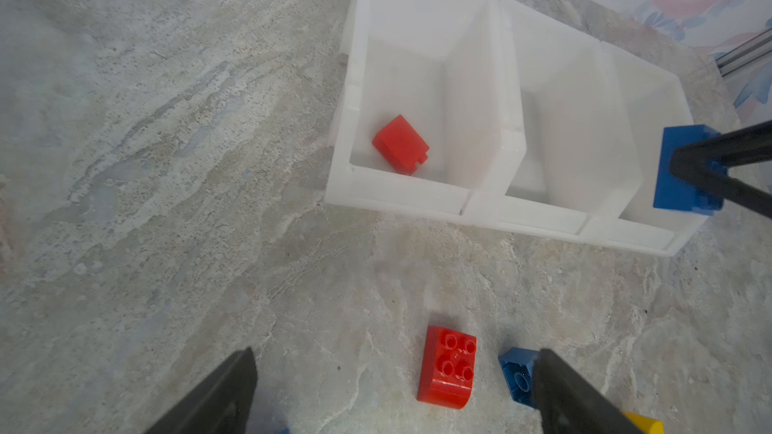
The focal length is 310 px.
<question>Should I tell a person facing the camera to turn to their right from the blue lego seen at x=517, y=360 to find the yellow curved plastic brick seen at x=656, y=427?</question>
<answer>No.</answer>
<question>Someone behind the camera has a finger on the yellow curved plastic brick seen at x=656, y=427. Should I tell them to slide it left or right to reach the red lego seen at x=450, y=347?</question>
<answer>Left.</answer>
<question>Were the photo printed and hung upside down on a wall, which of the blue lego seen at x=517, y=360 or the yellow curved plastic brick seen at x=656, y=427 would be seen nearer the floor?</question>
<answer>The blue lego.</answer>
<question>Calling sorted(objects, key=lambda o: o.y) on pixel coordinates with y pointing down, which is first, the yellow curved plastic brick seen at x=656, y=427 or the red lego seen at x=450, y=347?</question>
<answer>The red lego.</answer>
